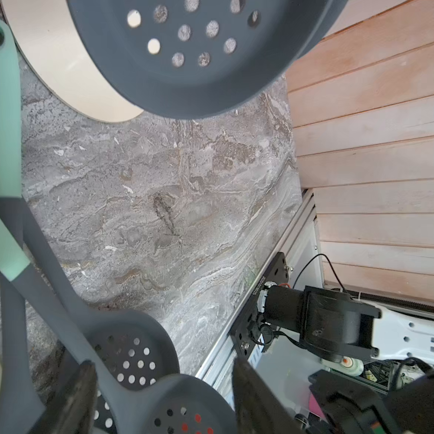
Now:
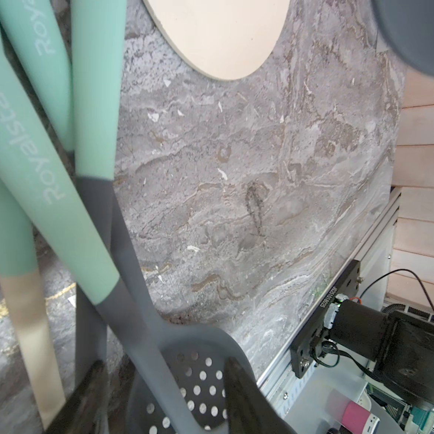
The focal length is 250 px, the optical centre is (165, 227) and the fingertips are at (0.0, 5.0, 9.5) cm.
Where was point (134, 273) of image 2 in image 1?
[53, 267]
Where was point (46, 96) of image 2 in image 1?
out of view
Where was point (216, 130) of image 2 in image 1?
[116, 157]
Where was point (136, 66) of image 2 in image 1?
[40, 120]
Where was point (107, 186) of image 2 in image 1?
[18, 202]
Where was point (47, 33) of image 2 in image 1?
out of view
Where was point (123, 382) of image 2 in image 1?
[61, 364]
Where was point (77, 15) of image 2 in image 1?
out of view
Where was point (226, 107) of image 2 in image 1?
[121, 140]
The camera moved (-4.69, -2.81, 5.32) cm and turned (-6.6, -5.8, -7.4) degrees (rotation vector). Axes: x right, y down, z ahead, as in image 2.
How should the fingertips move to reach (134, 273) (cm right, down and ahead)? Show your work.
Match in image 1: (53, 267)
Lens distortion: small
Corrected for the turn = (53, 267) rotated by (6.6, 5.8, 7.4) degrees = (81, 225)
Shift in x = 81 - 134 = -53 px
Pixels from centre = 81 - 165 = -84 px
Depth = (focal length * move right - pixels from centre * move ahead) / shift = (250 * (-4.69) - (-84) * 5.32) / (-53) = (-1172.5 - (-446.88)) / (-53) = -725.62 / (-53) = 13.7 cm
Right of the camera ≈ -1.7 cm
Down from the camera ≈ 2.3 cm
From the fingertips = (right, down, depth) - fingertips = (-1.7, 2.3, 13.7) - (0.0, 5.0, 9.5) = (-1.7, -2.7, 4.2) cm
Between the fingers? no
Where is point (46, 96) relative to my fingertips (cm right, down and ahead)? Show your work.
Match in image 1: out of view, so can't triangulate
Estimated depth ≈ 9.5 cm
Right of the camera ≈ -4.5 cm
Down from the camera ≈ -4.7 cm
From the fingertips = (right, down, depth) - fingertips = (-4.5, -4.7, 9.5) - (0.0, 5.0, 9.5) = (-4.5, -9.7, 0.0) cm
Between the fingers? no
